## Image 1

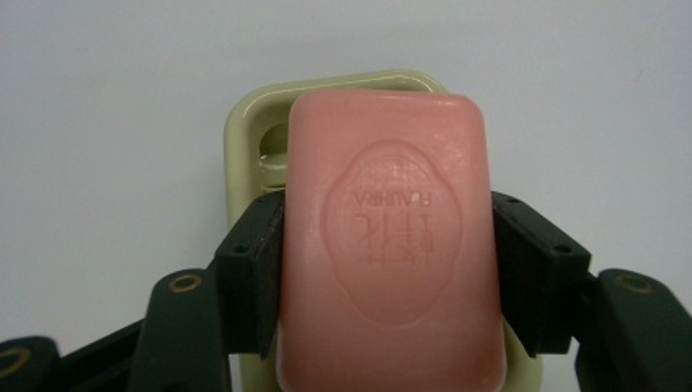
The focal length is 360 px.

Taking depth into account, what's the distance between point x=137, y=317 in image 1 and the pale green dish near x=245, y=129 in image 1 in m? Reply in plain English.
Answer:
Roughly 0.082 metres in a straight line.
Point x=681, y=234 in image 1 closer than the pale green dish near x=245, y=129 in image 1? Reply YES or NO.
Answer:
NO.
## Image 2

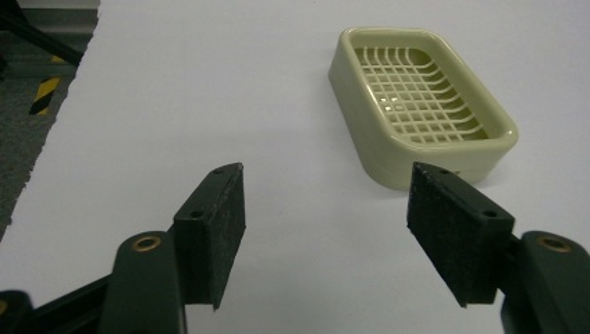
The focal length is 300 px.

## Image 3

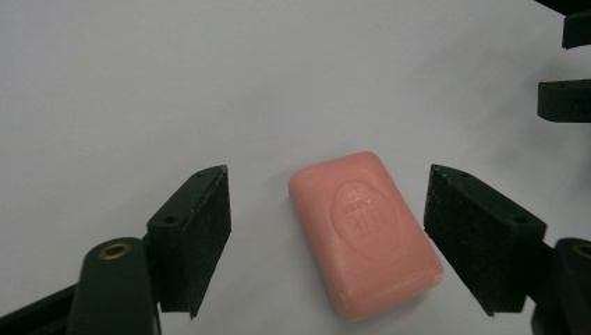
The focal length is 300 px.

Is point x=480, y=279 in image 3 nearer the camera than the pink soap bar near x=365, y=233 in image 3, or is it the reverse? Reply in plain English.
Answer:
Point x=480, y=279 in image 3 sits closer.
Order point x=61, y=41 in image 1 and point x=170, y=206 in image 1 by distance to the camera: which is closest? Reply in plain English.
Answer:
It's point x=170, y=206 in image 1.
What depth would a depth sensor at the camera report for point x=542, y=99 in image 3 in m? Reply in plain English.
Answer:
The camera is 0.173 metres from point x=542, y=99 in image 3.
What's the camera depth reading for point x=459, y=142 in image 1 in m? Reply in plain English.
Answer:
It's about 0.080 metres away.
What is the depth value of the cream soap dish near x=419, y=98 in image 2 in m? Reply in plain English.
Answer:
Close to 0.213 metres.
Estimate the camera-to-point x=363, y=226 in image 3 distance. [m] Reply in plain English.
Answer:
Estimated at 0.141 metres.
